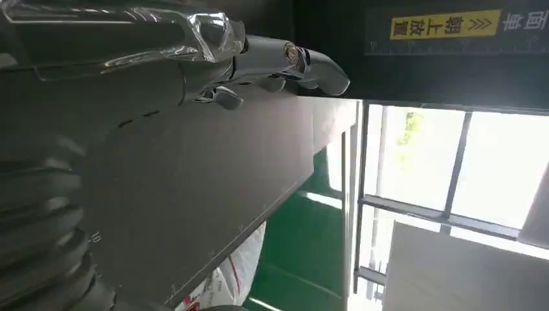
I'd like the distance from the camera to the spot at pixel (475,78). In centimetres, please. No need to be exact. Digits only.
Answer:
27
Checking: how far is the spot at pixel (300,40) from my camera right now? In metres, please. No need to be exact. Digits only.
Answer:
0.35
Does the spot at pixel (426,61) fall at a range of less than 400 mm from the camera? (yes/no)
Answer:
yes
